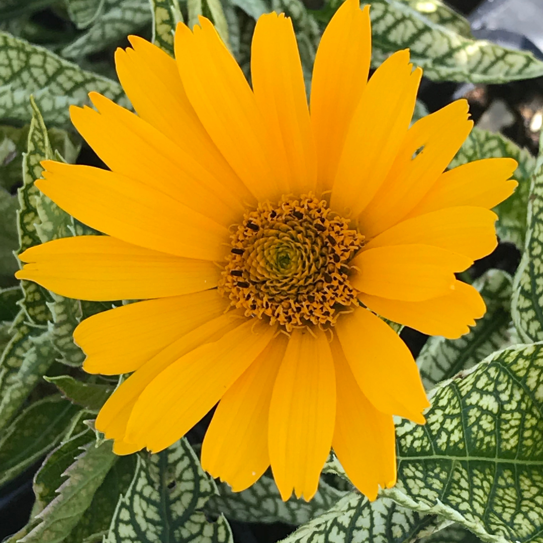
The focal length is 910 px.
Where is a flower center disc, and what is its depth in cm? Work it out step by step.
Location: (291, 262)
Edge pixels: (224, 292), (357, 232)
Apparent span = √((357 − 224)² + (292 − 232)²) = 146 px
Physical span ≈ 2.1 cm
Depth = focal length × physical span ÷ apparent span = 910 × 2.1 ÷ 146 = 13.1 cm
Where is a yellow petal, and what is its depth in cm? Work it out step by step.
Location: (113, 270)
Edge pixels: (20, 258), (217, 278)
Apparent span = √((217 − 20)² + (278 − 258)²) = 198 px
Physical span ≈ 2.6 cm
Depth = focal length × physical span ÷ apparent span = 910 × 2.6 ÷ 198 = 11.9 cm
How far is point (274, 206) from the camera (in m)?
0.134
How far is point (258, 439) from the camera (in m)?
0.119
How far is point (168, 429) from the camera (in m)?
0.117
